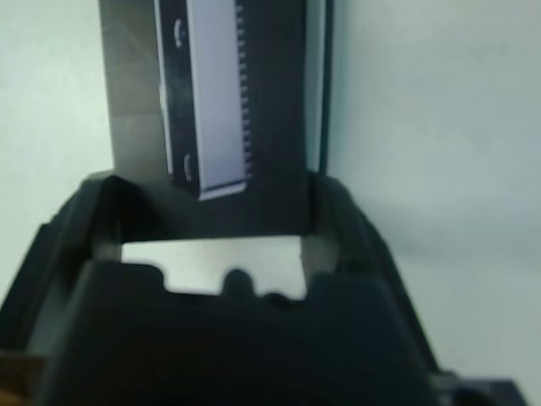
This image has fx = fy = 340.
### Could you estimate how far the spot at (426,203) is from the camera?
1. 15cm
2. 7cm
1

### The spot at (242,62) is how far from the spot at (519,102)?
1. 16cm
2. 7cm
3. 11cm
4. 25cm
3

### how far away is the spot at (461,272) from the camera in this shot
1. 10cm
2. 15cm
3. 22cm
2

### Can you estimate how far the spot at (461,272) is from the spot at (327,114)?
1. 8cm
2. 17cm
1

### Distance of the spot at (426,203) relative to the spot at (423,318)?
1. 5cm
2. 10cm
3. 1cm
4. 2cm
1

